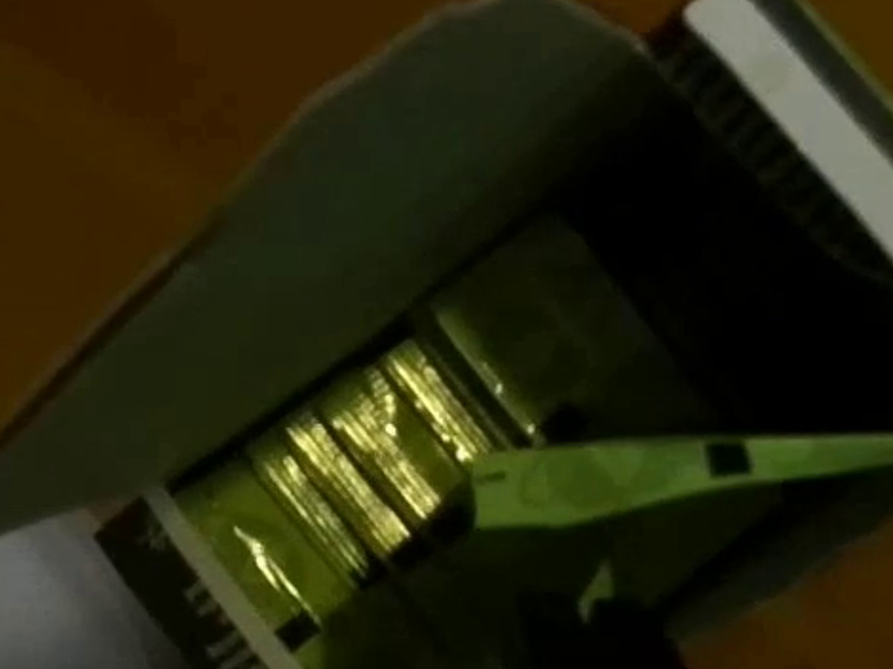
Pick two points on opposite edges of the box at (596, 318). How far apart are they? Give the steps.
Physical size ~ 13.3 cm
Opposite edges: (190, 661), (873, 85)
Apparent size = sqrt((873 - 190)**2 + (661 - 85)**2) = 893 px
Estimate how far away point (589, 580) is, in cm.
24.9
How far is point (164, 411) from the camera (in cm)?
18.8
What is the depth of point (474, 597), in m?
0.255
